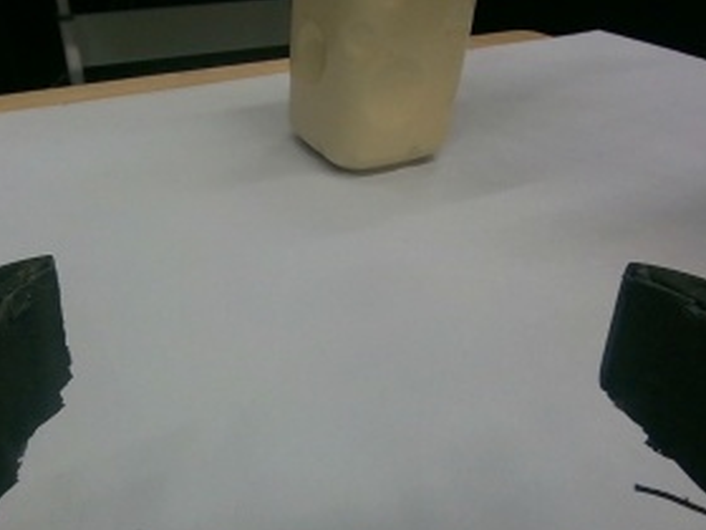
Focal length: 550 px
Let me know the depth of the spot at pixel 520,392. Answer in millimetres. The camera depth at the spot at pixel 520,392 is 207 millimetres.
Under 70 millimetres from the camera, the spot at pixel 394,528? no
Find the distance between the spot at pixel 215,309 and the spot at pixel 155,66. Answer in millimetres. Straight-line distance, the spot at pixel 215,309 to the spot at pixel 155,66: 1695 millimetres.
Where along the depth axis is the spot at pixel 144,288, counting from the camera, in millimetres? Along the camera's viewing axis, the spot at pixel 144,288 is 228 millimetres out.
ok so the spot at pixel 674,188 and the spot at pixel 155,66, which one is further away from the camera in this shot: Between the spot at pixel 674,188 and the spot at pixel 155,66, the object deeper in the scene is the spot at pixel 155,66.
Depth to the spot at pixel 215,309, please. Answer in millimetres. Along the camera's viewing axis, the spot at pixel 215,309 is 222 millimetres out.
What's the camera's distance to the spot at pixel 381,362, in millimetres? The distance from the camera to the spot at pixel 381,362 is 211 millimetres.
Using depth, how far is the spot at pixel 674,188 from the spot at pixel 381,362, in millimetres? The distance of the spot at pixel 674,188 from the spot at pixel 381,362 is about 247 millimetres.
